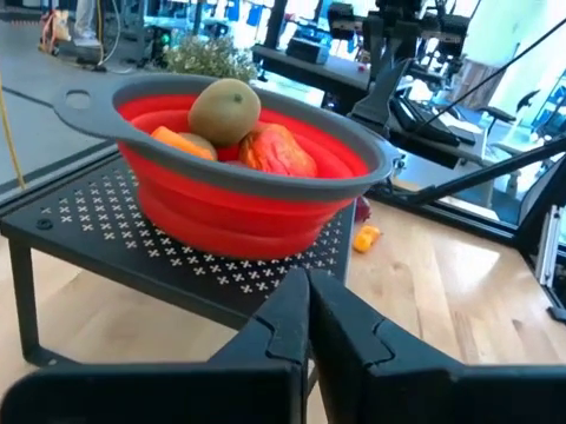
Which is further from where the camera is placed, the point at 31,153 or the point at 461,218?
the point at 31,153

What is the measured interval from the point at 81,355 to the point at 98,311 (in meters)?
0.052

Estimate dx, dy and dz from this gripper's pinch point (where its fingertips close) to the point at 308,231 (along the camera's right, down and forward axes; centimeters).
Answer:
(1.0, -0.8, 14.0)

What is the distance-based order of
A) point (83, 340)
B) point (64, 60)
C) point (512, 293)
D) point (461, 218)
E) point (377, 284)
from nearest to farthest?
point (83, 340) → point (377, 284) → point (512, 293) → point (461, 218) → point (64, 60)

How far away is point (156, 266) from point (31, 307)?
0.422ft

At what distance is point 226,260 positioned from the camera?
25.5cm

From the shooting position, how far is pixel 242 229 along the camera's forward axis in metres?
0.226

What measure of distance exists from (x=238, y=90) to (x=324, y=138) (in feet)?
0.303

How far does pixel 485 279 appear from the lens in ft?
2.040

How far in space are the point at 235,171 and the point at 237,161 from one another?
12.5 cm

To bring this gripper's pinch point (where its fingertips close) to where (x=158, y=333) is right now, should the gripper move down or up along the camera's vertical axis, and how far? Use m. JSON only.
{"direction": "down", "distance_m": 0.095}

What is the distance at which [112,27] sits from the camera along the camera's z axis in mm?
4760

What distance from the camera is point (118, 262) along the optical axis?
0.225 m

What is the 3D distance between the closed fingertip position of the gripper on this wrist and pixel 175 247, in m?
0.162

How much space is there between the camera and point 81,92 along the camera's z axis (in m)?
0.229

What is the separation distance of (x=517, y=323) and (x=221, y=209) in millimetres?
512

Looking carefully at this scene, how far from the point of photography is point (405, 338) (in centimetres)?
6.7

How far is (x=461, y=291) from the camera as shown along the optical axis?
0.567 m

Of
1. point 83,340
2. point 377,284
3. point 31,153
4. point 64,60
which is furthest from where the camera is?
point 64,60

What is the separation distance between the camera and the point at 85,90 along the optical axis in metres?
0.229

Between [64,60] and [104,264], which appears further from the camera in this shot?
[64,60]

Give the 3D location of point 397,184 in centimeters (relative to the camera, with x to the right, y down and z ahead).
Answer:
(26.5, -6.4, 89.5)

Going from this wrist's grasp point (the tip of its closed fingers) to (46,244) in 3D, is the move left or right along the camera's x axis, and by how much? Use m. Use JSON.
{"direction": "left", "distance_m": 0.151}

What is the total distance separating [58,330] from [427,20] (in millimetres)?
547

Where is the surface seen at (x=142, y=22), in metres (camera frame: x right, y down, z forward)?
(-1.780, -2.386, 4.745)

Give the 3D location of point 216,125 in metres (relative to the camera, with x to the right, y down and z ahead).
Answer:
(-0.050, -0.065, 0.284)

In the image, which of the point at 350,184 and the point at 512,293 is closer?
the point at 350,184
